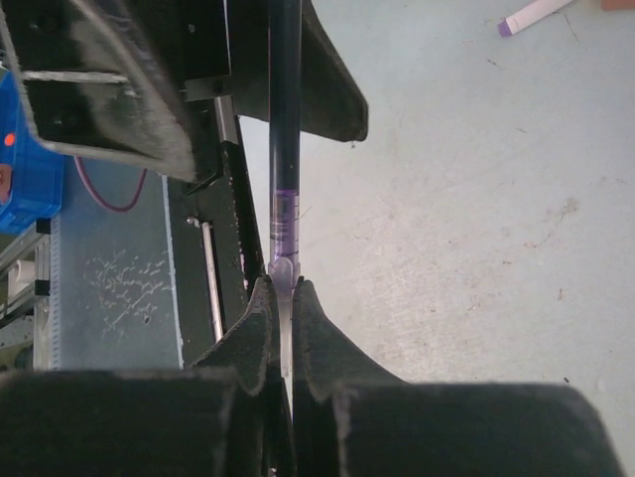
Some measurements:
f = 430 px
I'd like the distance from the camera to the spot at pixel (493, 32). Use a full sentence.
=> In this image, the depth of the spot at pixel (493, 32) is roughly 12.9 inches.
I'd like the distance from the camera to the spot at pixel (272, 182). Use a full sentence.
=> In this image, the depth of the spot at pixel (272, 182) is roughly 5.3 inches.
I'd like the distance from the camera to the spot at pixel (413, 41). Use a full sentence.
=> In this image, the depth of the spot at pixel (413, 41) is roughly 14.6 inches.
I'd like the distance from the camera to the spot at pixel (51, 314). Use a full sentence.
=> In this image, the depth of the spot at pixel (51, 314) is roughly 29.2 inches.
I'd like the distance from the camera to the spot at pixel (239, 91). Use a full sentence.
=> In this image, the depth of the spot at pixel (239, 91) is roughly 7.4 inches.
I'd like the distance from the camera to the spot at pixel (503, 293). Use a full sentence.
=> In this image, the depth of the spot at pixel (503, 293) is roughly 11.8 inches.
